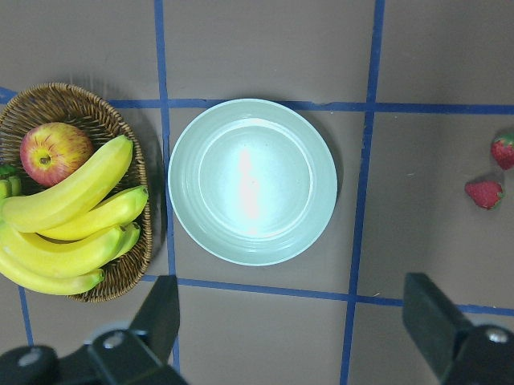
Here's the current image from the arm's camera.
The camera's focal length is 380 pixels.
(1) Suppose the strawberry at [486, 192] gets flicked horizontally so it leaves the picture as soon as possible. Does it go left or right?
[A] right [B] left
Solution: [A]
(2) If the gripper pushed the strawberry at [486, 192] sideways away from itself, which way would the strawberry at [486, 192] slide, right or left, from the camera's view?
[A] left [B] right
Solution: [B]
